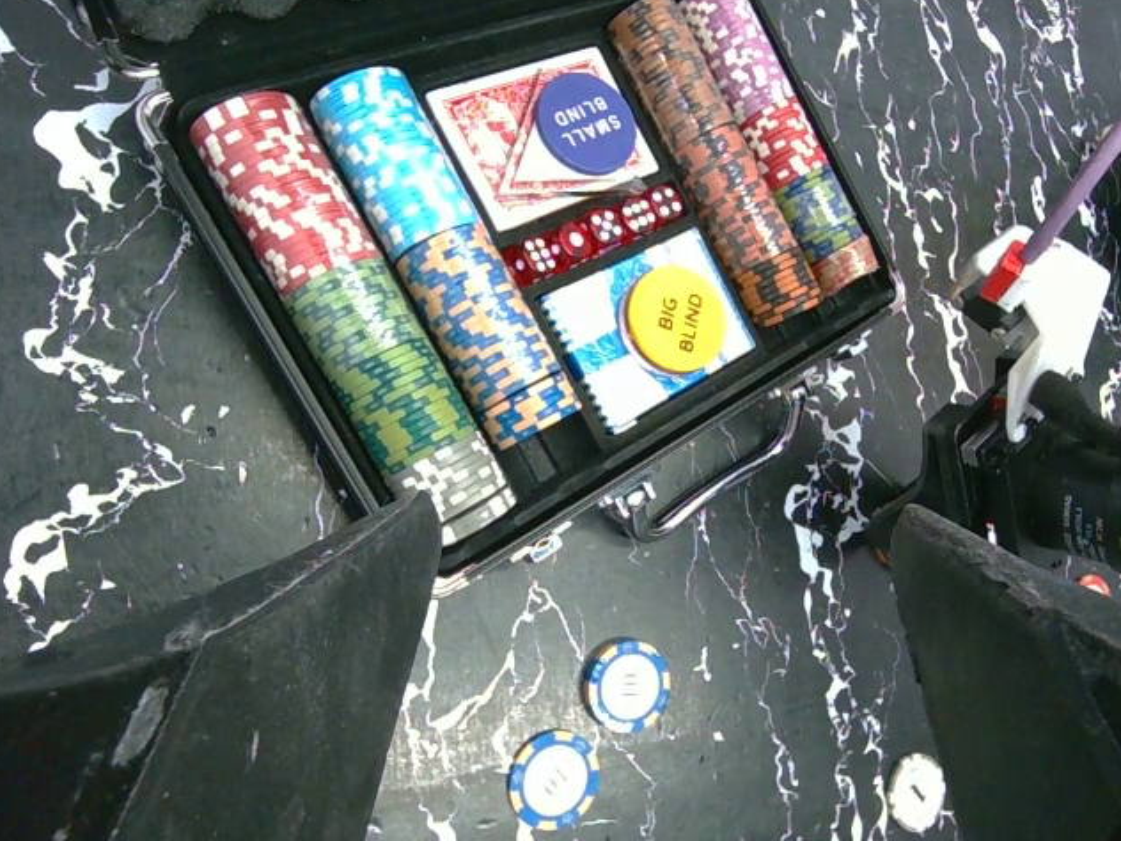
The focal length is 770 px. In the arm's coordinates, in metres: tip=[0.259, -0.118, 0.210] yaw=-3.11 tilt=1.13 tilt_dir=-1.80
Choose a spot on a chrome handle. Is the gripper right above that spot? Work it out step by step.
Chrome handle: at (625, 508)
Going straight down, the gripper lands at: (465, 540)
Offset right in the picture ≈ 0.070 m
Offset up in the picture ≈ 0.016 m
Picture right, in the arm's axes = (cos(yaw), sin(yaw)) = (cos(-3.11), sin(-3.11)) = (-1.000, -0.032)
Picture up, in the arm's axes = (-sin(yaw), cos(yaw)) = (0.032, -1.000)
Move = offset right * picture right + offset up * picture up = 0.070 * (-1.000, -0.032) + 0.016 * (0.032, -1.000) = (-0.069, -0.018) m
Target = tip + move = (0.259, -0.118) + (-0.069, -0.018) = (0.190, -0.136) m
Length of the move = sqrt((-0.069)^2 + (-0.018)^2) = 0.071 m
Lined up (within 0.02 m)? 0.071 >= 0.02, so no
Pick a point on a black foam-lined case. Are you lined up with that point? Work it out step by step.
Black foam-lined case: at (222, 41)
Going straight down, the gripper lands at: (465, 540)
Offset right in the picture ≈ -0.095 m
Offset up in the picture ≈ 0.174 m
Picture right, in the arm's axes = (cos(yaw), sin(yaw)) = (cos(-3.11), sin(-3.11)) = (-1.000, -0.032)
Picture up, in the arm's axes = (-sin(yaw), cos(yaw)) = (0.032, -1.000)
Move = offset right * picture right + offset up * picture up = -0.095 * (-1.000, -0.032) + 0.174 * (0.032, -1.000) = (0.101, -0.171) m
Target = tip + move = (0.259, -0.118) + (0.101, -0.171) = (0.360, -0.289) m
Length of the move = sqrt(0.101^2 + (-0.171)^2) = 0.199 m
Lined up (within 0.02 m)? 0.199 >= 0.02, so no
